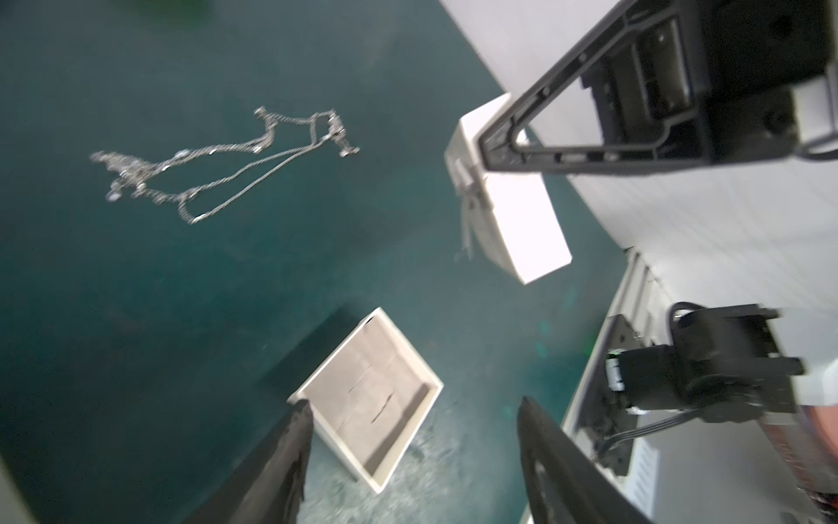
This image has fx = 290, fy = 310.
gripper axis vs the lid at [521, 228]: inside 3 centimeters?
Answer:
no
